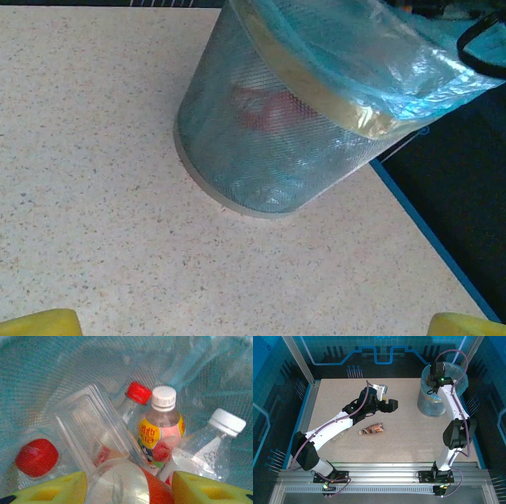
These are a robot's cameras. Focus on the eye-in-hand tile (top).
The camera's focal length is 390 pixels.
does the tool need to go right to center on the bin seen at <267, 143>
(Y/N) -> Y
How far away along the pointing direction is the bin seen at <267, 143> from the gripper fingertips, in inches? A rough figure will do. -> approximately 11 in
